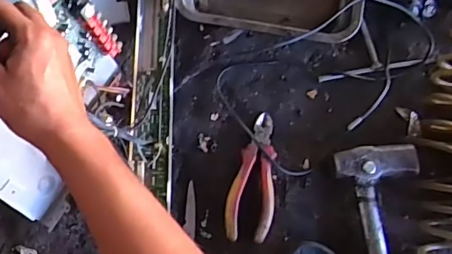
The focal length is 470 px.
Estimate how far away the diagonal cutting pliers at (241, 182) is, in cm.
65.5
